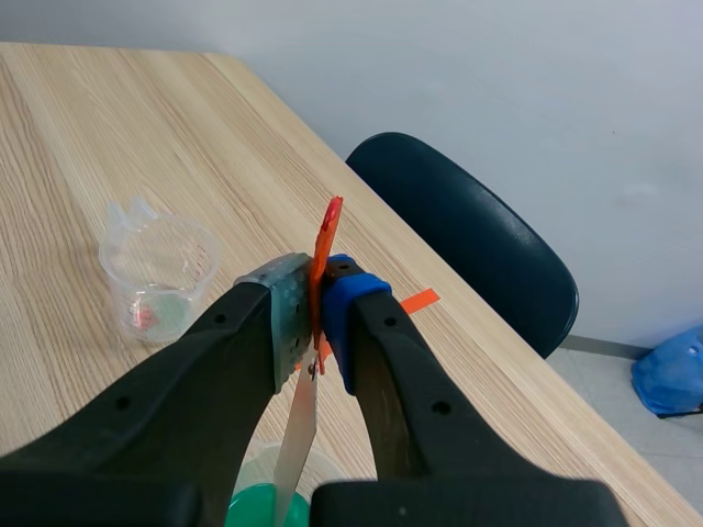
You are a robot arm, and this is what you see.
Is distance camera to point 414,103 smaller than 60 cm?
no
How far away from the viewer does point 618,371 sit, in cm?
The camera is 179.7 cm from point 618,371.
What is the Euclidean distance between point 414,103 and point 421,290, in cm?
approx 55.9 cm
